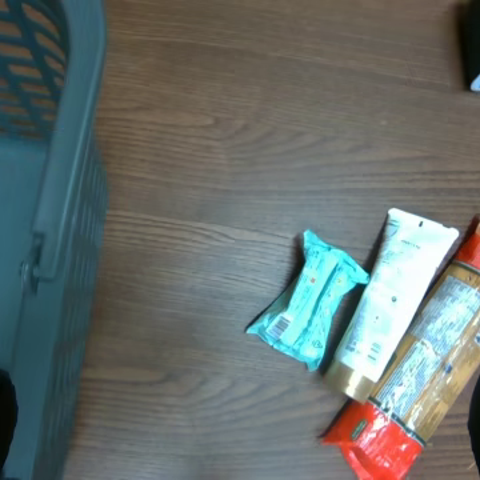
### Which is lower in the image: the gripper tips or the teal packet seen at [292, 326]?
the gripper tips

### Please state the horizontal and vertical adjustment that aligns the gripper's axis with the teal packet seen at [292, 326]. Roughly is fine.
right 6cm, down 20cm

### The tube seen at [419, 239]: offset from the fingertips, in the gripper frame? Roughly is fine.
right 20cm, down 13cm, forward 35cm

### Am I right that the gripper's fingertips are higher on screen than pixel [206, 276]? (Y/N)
N

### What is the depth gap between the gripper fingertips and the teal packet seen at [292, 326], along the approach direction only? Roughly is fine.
29cm

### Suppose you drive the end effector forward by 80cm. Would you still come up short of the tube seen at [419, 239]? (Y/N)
N

